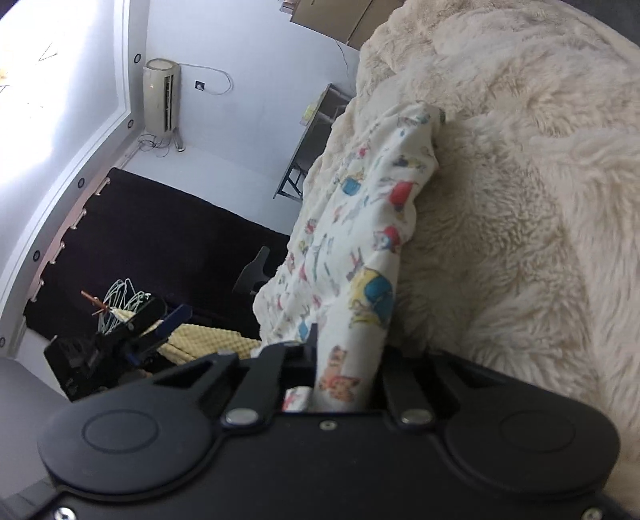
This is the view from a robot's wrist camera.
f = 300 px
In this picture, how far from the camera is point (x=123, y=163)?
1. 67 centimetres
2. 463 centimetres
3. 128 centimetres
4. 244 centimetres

4

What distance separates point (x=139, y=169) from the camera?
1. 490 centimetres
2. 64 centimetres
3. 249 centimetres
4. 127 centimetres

3

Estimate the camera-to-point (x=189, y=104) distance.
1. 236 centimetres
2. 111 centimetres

1

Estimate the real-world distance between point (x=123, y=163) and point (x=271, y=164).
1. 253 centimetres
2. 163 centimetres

2

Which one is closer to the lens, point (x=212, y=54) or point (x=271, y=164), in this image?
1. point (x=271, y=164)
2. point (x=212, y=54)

2

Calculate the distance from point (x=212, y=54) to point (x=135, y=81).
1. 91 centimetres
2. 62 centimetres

1

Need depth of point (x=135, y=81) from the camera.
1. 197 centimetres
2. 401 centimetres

1

